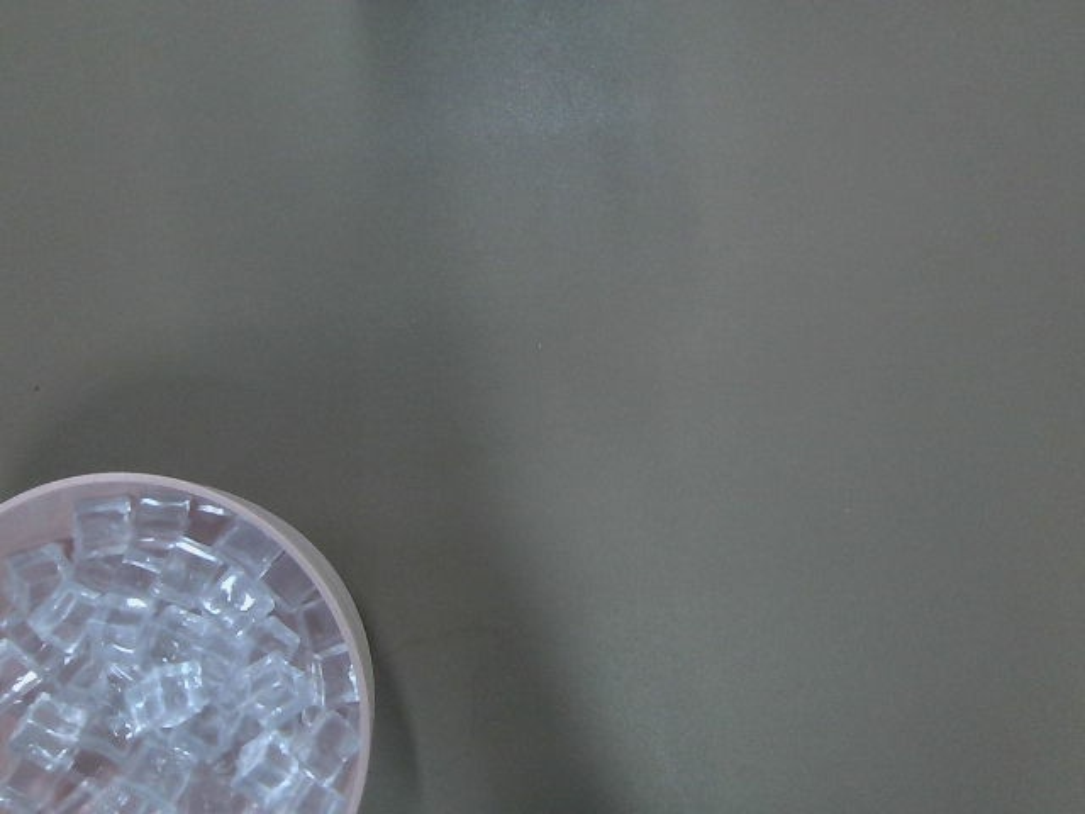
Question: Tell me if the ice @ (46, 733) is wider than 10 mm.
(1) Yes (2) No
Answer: 1

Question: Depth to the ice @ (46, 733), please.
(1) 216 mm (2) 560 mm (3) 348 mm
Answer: 3

